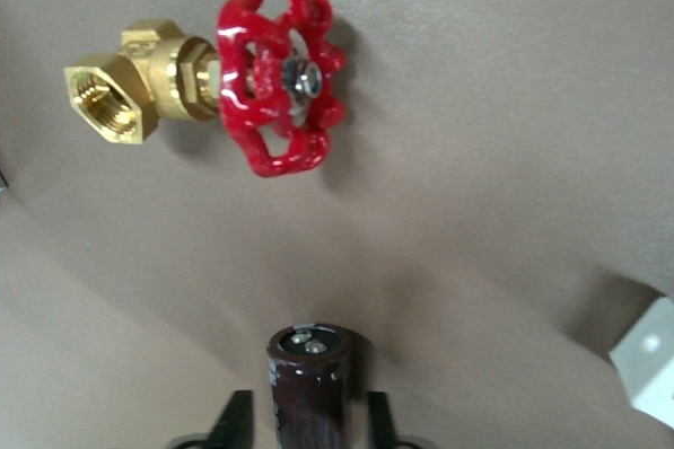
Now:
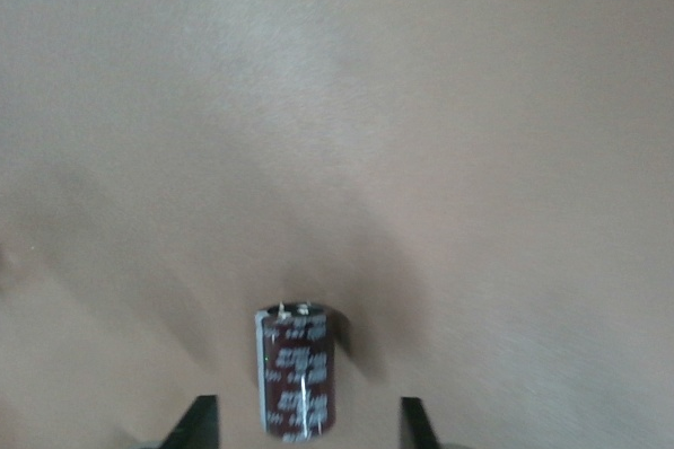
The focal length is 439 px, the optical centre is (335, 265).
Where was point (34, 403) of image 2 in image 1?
[457, 264]
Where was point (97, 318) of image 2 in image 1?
[553, 101]
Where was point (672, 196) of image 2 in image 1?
out of view
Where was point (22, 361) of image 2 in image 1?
[431, 208]
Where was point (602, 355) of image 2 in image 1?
out of view
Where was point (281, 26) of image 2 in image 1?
out of view
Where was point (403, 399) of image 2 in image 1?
on the gripper
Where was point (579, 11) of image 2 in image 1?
out of view
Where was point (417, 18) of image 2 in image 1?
out of view
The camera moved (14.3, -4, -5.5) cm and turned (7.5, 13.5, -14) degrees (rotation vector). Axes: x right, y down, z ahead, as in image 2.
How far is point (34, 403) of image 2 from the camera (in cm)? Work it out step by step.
Match in image 1: (457, 264)
Lens distortion: small
Without the rotation = (457, 264) rotated by (-7.5, -13.5, 14) degrees = (342, 337)
Parallax in x = 342 − 34 = 308 px
Pixels from centre = 342 − 335 = 7 px
Depth = (focal length × move right − pixels from centre × move ahead) ÷ parallax = (439 × 14.3 − 7 × (-5.5)) ÷ 308 = (6277.7 − (-38.5)) ÷ 308 = 6316.2 ÷ 308 = 20.5 cm
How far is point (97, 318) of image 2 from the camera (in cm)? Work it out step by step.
Match in image 1: (553, 101)
Lens distortion: small
Without the rotation = (553, 101) rotated by (-7.5, -13.5, 14) degrees = (454, 213)
Parallax in x = 454 − 97 = 357 px
Pixels from centre = 454 − 335 = 119 px
Depth = (focal length × move right − pixels from centre × move ahead) ÷ parallax = (439 × 14.3 − 119 × (-5.5)) ÷ 357 = (6277.7 − (-654.5)) ÷ 357 = 6932.2 ÷ 357 = 19.4 cm
